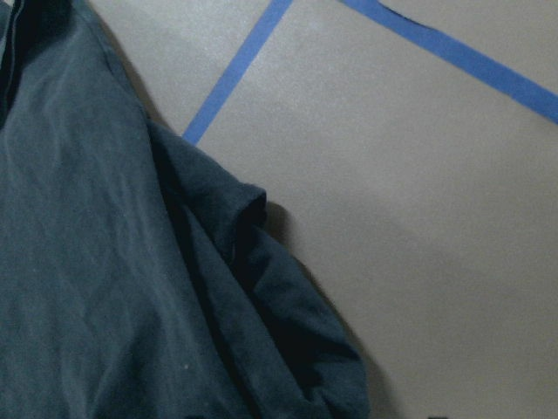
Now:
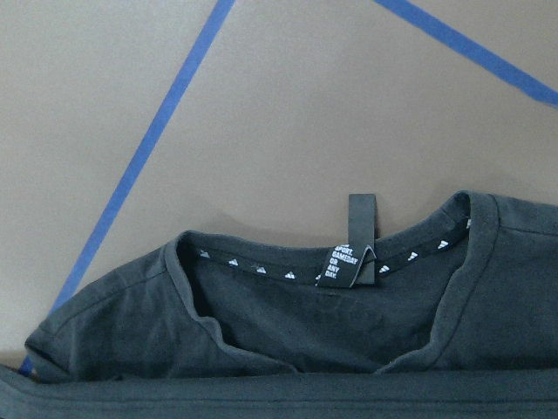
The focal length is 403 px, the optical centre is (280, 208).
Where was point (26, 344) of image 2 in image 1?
out of view
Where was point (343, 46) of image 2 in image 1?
[394, 115]
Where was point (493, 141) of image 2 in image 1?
out of view
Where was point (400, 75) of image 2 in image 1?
[478, 159]
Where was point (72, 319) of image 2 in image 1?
out of view
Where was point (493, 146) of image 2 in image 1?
out of view
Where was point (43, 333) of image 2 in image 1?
out of view
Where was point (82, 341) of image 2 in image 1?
out of view
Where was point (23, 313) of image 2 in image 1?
out of view
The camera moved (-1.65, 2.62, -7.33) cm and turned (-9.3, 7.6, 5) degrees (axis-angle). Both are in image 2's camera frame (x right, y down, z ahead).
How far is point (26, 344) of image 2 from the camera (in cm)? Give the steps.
Same point in image 1: out of view, so can't triangulate
Estimated depth ≈ 30.6 cm
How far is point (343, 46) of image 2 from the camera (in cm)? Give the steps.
Same point in image 1: (394, 115)
Lens distortion: small
Corrected for the turn = (394, 115) rotated by (9.3, -7.6, -5) degrees = (331, 39)
Shift in x = 331 - 343 = -12 px
Pixels from centre = 331 - 280 = 51 px
Depth = (focal length × move right - pixels from centre × move ahead) / shift = (403 × (-1.65) - 51 × (-7.33)) / (-12) = (-664.95 - (-373.83)) / (-12) = -291.12 / (-12) = 24.3 cm
